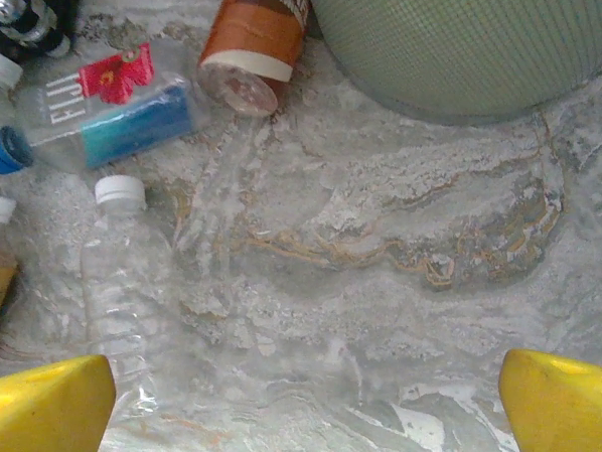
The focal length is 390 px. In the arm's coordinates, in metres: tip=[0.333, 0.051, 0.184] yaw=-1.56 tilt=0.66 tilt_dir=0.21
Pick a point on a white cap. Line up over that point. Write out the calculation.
White cap: pixel (113, 187)
Going straight down, the gripper lands at: (345, 327)
Error right in the picture ≈ -0.150 m
Error up in the picture ≈ 0.094 m
Picture right, in the arm's axes = (cos(yaw), sin(yaw)) = (cos(-1.56), sin(-1.56)) = (0.011, -1.000)
Picture up, in the arm's axes = (-sin(yaw), cos(yaw)) = (1.000, 0.011)
Move = error right * picture right + error up * picture up = -0.150 * (0.011, -1.000) + 0.094 * (1.000, 0.011) = (0.092, 0.151) m
Target = tip + move = (0.333, 0.051) + (0.092, 0.151) = (0.425, 0.202) m
Distance to move = sqrt(0.092^2 + 0.151^2) = 0.177 m
Lined up to begin with (within 0.02 m)? 0.177 >= 0.02, so no
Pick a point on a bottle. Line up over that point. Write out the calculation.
Bottle: pixel (133, 101)
Going straight down, the gripper lands at: (345, 327)
Error right in the picture ≈ -0.123 m
Error up in the picture ≈ 0.142 m
Picture right, in the arm's axes = (cos(yaw), sin(yaw)) = (cos(-1.56), sin(-1.56)) = (0.011, -1.000)
Picture up, in the arm's axes = (-sin(yaw), cos(yaw)) = (1.000, 0.011)
Move = error right * picture right + error up * picture up = -0.123 * (0.011, -1.000) + 0.142 * (1.000, 0.011) = (0.141, 0.125) m
Target = tip + move = (0.333, 0.051) + (0.141, 0.125) = (0.474, 0.176) m
Distance to move = sqrt(0.141^2 + 0.125^2) = 0.188 m
Lined up to begin with (within 0.02 m)? 0.188 >= 0.02, so no
